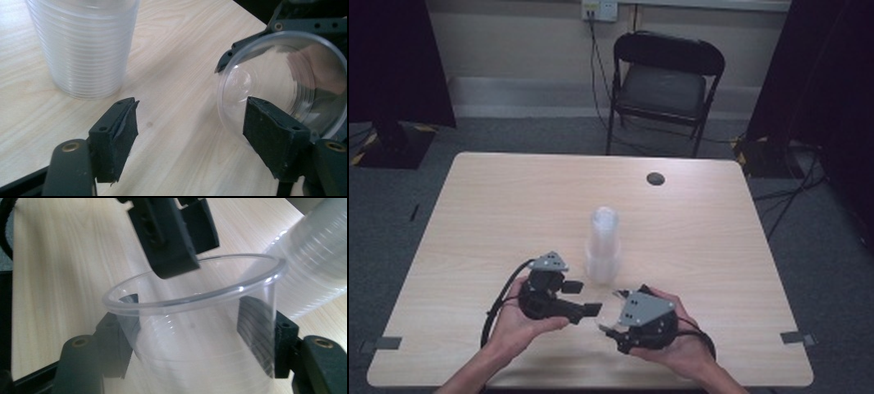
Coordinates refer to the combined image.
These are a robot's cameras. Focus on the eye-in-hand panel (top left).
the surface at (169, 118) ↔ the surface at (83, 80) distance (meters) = 0.092
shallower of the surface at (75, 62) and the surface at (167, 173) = surface at (75, 62)
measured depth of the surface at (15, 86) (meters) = 0.154
